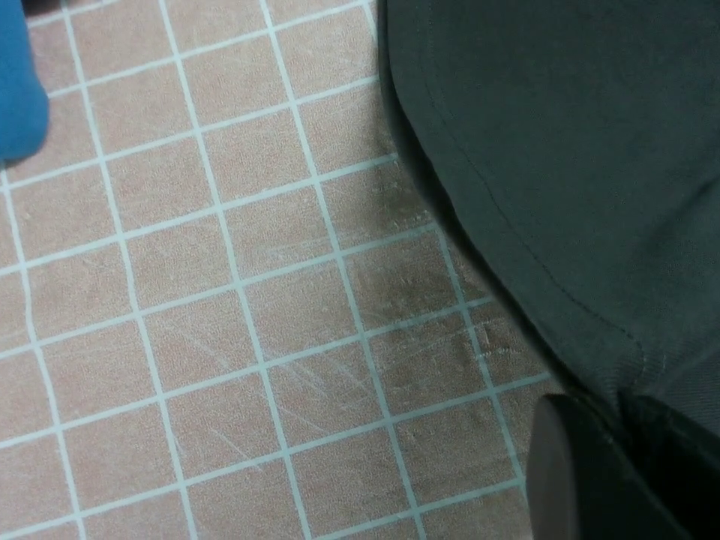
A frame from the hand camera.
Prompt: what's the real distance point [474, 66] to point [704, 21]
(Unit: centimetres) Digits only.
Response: 11.0

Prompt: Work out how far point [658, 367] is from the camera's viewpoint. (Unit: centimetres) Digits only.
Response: 29.3

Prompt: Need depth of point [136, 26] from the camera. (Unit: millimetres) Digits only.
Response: 333

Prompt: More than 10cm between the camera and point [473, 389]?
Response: yes

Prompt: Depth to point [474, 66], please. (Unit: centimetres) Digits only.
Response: 32.3

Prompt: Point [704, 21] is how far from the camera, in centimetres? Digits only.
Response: 32.6

